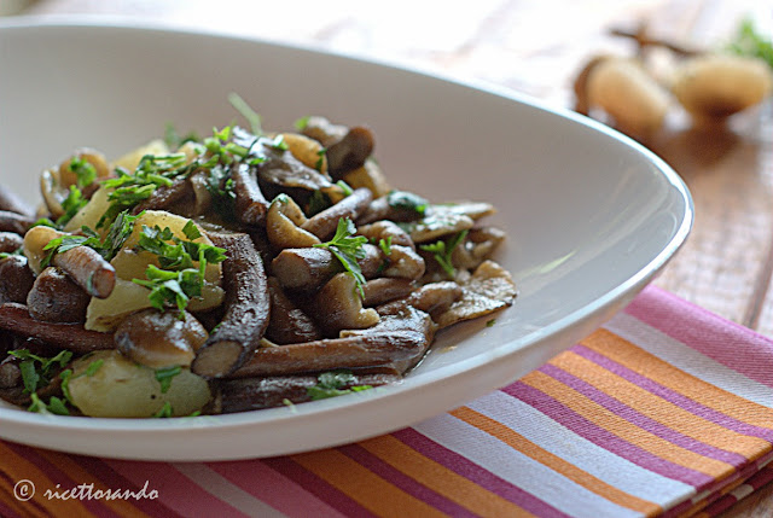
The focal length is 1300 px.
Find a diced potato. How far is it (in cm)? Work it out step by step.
Location: (132, 389)
Edges: (68, 382), (209, 397)
Size in pixels = sqrt((209 - 68)^2 + (397 - 382)^2) = 142 px
True size: about 3.4 cm
Distance = focal length * true size / size in pixels = 1300 * 3.4 / 142 = 31.1 cm
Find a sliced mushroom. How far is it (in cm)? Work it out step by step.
Location: (348, 348)
Edges: (230, 377), (433, 331)
Size in pixels = sqrt((433 - 230)^2 + (377 - 331)^2) = 208 px
True size: about 5.1 cm
Distance = focal length * true size / size in pixels = 1300 * 5.1 / 208 = 31.9 cm
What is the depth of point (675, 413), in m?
0.34
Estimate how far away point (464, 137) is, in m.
0.44
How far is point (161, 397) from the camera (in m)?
0.31
